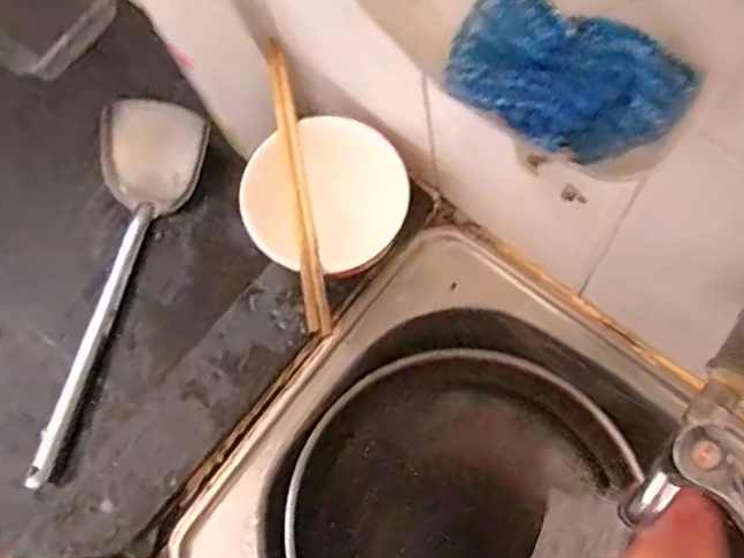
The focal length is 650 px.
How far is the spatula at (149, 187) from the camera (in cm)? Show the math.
Edges: (130, 98), (46, 485)
True size: about 34.7 cm
Apparent size = sqrt((130 - 46)^2 + (485 - 98)^2) = 396 px
Distance = focal length * true size / apparent size = 650 * 34.7 / 396 = 57.0 cm
